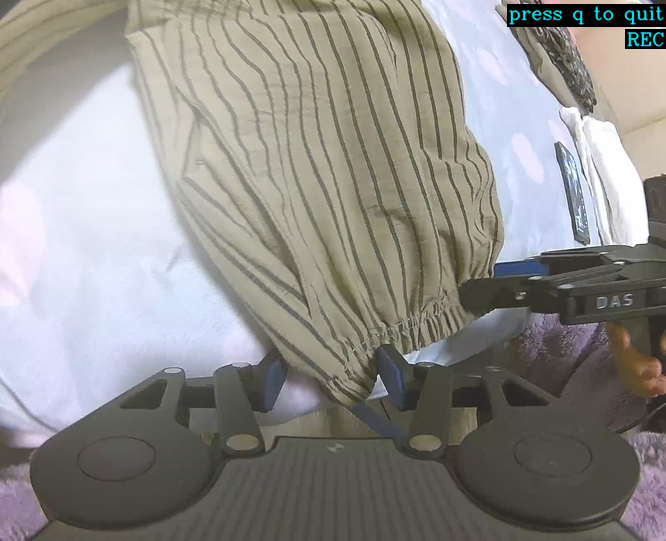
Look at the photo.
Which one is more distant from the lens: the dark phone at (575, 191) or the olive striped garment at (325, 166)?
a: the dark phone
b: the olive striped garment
a
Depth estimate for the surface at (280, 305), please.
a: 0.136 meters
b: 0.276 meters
a
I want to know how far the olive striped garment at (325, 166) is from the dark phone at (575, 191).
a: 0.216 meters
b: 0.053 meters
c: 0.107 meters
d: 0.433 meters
d
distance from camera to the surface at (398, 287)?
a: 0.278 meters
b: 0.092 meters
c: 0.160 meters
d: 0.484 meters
c
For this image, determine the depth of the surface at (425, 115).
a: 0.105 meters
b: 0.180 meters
b
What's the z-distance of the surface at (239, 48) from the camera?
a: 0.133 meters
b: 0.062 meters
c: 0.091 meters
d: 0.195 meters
a
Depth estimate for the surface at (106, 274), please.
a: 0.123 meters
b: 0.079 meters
a
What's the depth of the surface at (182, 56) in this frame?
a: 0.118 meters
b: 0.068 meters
a
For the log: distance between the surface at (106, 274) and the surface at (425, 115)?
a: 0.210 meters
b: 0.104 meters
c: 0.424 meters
a
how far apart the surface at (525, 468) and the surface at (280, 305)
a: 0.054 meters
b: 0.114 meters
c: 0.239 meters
b
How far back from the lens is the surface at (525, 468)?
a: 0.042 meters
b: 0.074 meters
a
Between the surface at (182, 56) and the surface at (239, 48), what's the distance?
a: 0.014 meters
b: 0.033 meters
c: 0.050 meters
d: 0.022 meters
b
